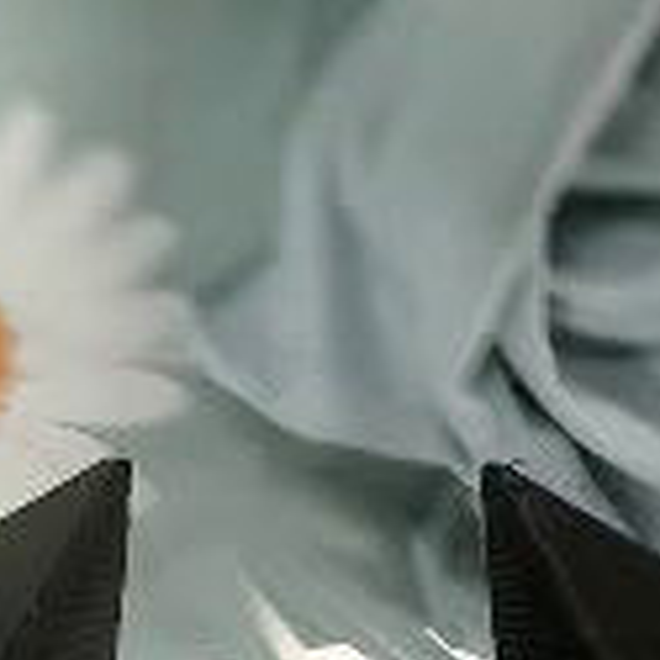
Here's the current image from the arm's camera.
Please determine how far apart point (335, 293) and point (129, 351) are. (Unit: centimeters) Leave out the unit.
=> 5.3
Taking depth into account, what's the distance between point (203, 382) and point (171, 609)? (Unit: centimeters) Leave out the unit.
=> 5.4
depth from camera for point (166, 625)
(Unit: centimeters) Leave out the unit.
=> 29.8
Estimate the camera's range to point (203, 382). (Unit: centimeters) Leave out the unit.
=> 29.3
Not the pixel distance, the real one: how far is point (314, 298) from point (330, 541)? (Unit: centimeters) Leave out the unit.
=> 6.2
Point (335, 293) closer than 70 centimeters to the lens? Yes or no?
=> yes
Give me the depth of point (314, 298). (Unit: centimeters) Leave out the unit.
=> 30.3
